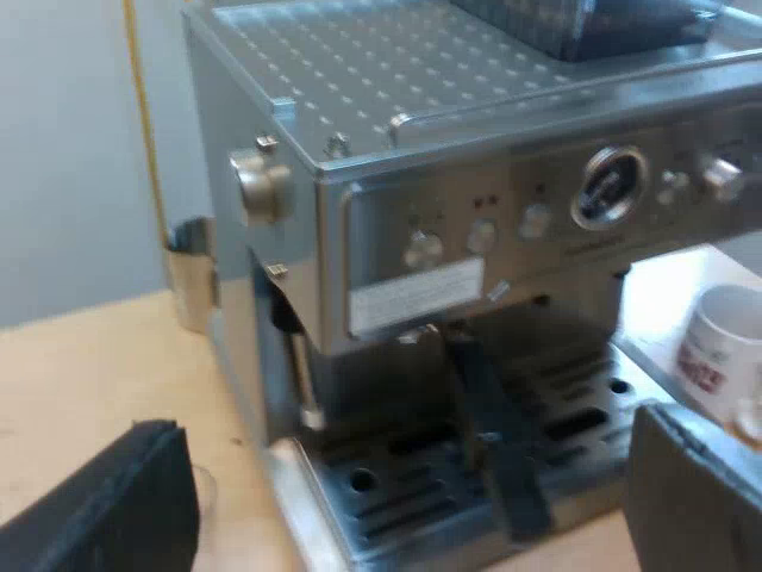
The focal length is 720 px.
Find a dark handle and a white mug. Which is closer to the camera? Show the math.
Dark handle: at (498, 441), depth ≈ 33.4 cm
White mug: at (718, 368), depth ≈ 58.1 cm
Comparison: 33.4 < 58.1
Closer to the camera: dark handle
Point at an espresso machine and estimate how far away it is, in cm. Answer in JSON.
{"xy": [443, 193], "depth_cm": 30.5}
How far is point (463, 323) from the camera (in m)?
0.397
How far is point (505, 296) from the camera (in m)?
0.362
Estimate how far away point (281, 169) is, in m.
0.324
